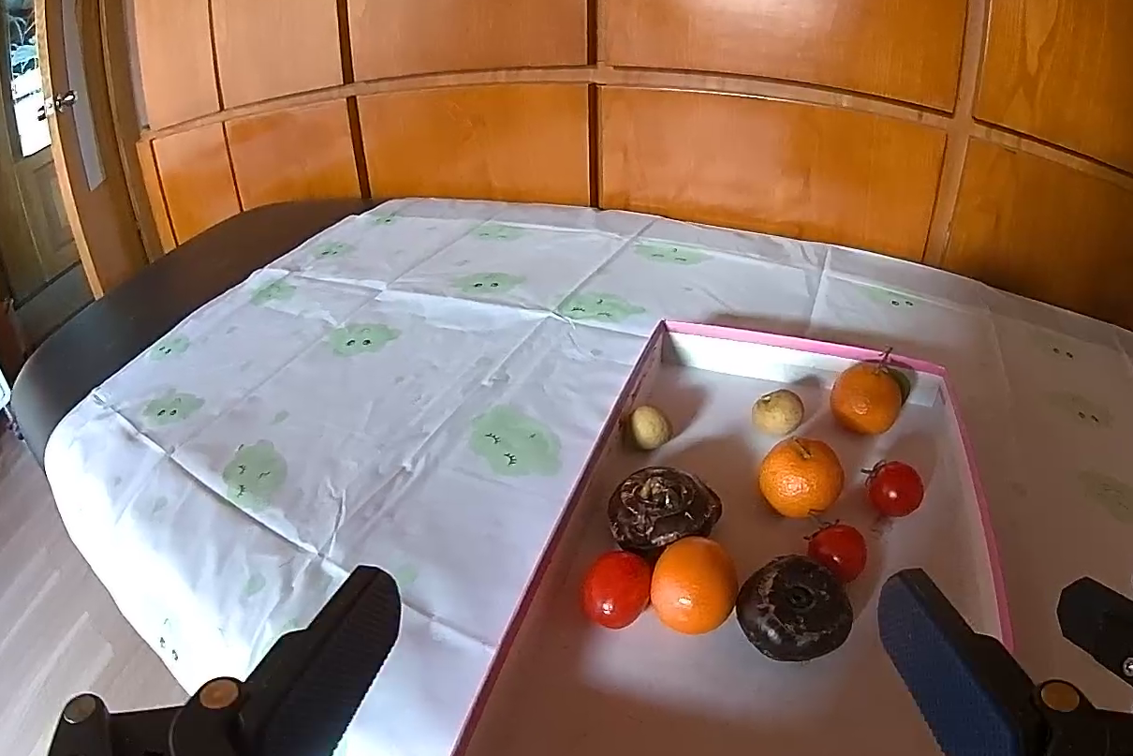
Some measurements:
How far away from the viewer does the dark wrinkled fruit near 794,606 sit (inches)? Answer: Around 8.0 in.
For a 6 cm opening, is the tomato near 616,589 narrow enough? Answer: yes
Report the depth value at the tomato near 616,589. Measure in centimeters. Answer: Maybe 21.2 cm.
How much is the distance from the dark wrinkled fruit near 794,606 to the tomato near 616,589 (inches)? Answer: I get 2.7 in.
